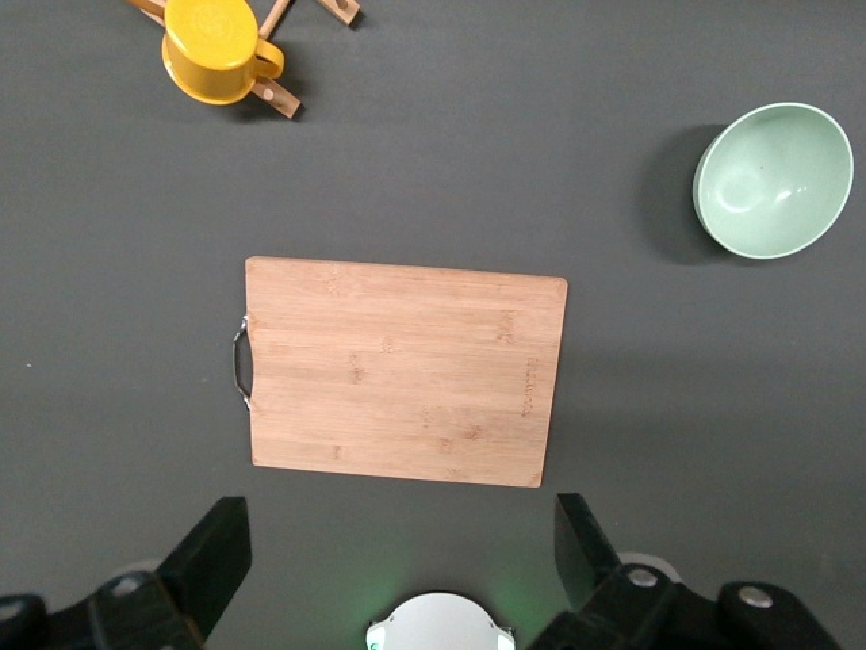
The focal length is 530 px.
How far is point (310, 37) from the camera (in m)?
0.494
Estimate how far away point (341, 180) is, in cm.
52.6
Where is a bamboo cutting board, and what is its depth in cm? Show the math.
Position in the image: (405, 373)
Edges: (251, 360), (555, 383)
Size in the image = sqrt((555 - 251)^2 + (383 - 360)^2) = 305 px
True size ≈ 32.7 cm
Depth = focal length * true size / size in the image = 530 * 32.7 / 305 = 56.8 cm
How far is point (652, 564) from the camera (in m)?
0.627
